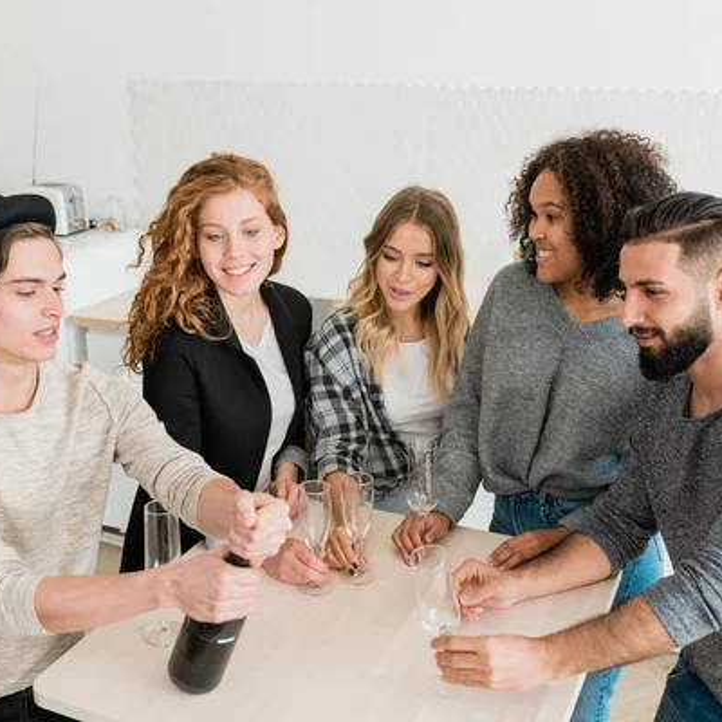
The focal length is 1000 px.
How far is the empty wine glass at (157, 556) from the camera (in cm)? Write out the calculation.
Endpoints: (159, 503), (155, 646)
Physical size ≈ 23.4 cm
Size in the image = sqrt((159 - 155)^2 + (646 - 503)^2) = 143 px
Distance from the camera = focal length * physical size / size in the image = 1000 * 23.4 / 143 = 163.6 cm
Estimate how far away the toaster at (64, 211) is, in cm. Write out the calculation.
Endpoints: (35, 181), (75, 234)
Physical size ≈ 26.2 cm
Size in the image = sqrt((75 - 35)^2 + (234 - 181)^2) = 66 px
Distance from the camera = focal length * physical size / size in the image = 1000 * 26.2 / 66 = 397.0 cm
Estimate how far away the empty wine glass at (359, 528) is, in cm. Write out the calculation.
Endpoints: (357, 473), (357, 583)
Physical size ≈ 20.3 cm
Size in the image = 583 - 473 = 110 px
Distance from the camera = focal length * physical size / size in the image = 1000 * 20.3 / 110 = 184.5 cm
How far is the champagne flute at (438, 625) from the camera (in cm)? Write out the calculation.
Endpoints: (427, 544), (454, 697)
Physical size ≈ 24.9 cm
Size in the image = sqrt((454 - 427)^2 + (697 - 544)^2) = 155 px
Distance from the camera = focal length * physical size / size in the image = 1000 * 24.9 / 155 = 160.6 cm
